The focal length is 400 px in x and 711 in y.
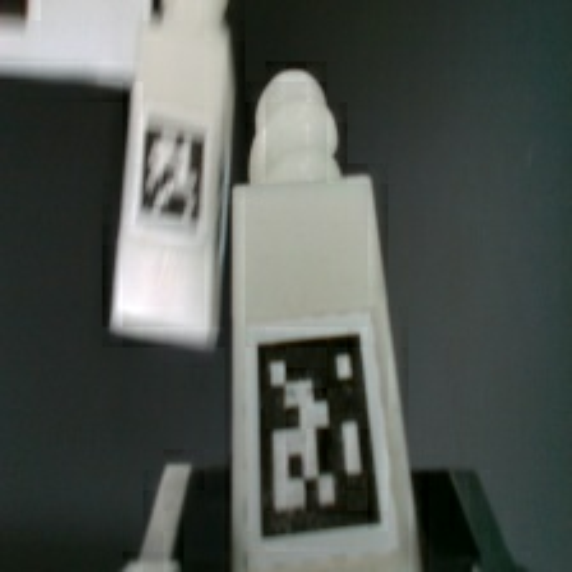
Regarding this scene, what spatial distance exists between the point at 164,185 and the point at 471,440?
129 mm

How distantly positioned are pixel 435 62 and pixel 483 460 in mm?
96

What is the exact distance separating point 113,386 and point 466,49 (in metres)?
0.17

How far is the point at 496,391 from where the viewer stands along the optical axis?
0.539ft

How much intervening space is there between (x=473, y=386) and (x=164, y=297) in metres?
0.12

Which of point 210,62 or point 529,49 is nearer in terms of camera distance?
point 210,62

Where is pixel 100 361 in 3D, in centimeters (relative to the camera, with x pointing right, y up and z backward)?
(-7.2, -1.7, -15.5)

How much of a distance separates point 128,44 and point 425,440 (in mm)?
150

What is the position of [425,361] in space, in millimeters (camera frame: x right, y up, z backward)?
(55, -18, -164)

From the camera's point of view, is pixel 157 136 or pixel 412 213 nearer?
pixel 157 136

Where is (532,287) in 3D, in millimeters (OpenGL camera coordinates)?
(102, -1, -170)

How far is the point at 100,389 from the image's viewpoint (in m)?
0.15

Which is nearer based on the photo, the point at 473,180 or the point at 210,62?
the point at 210,62

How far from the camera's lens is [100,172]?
16.2cm

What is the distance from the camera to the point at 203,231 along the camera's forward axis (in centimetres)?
13.3

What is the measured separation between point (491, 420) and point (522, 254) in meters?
0.04

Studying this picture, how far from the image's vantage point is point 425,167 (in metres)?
0.17

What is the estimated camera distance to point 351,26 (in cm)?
17.5

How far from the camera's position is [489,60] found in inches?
6.97

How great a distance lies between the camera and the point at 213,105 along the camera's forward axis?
0.14m

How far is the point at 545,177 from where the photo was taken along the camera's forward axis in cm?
17.5
